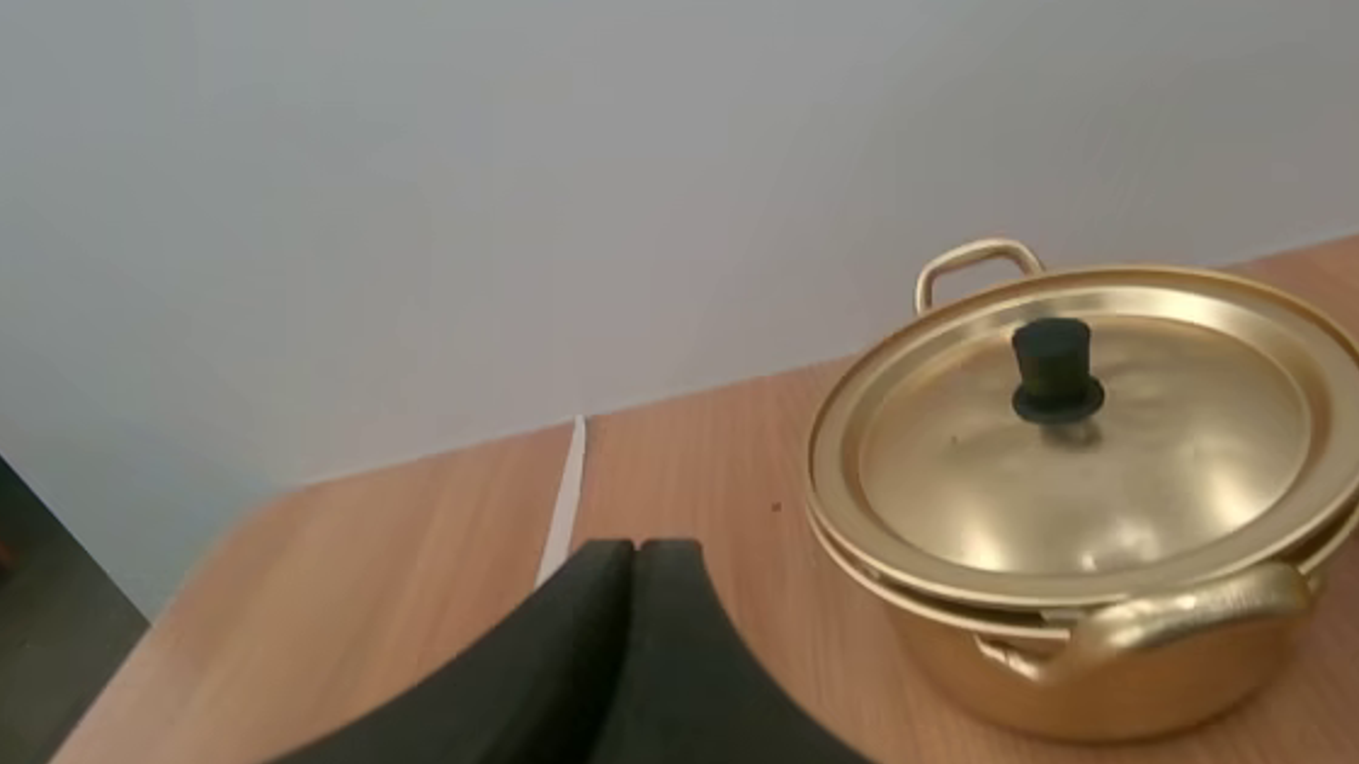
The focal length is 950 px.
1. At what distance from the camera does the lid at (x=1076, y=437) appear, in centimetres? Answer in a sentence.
Seen from the camera, the lid at (x=1076, y=437) lies at a depth of 28.0cm.
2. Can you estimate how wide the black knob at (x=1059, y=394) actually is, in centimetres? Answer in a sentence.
The breadth of the black knob at (x=1059, y=394) is about 2.1cm.
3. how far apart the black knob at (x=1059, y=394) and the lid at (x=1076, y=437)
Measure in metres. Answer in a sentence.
The estimated distance from the lid at (x=1076, y=437) to the black knob at (x=1059, y=394) is 0.015m.
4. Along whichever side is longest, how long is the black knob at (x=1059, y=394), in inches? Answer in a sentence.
The longest side of the black knob at (x=1059, y=394) is approximately 1.2in.
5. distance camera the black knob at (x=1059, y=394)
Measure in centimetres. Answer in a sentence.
Relative to the camera, the black knob at (x=1059, y=394) sits at a depth of 28.7cm.
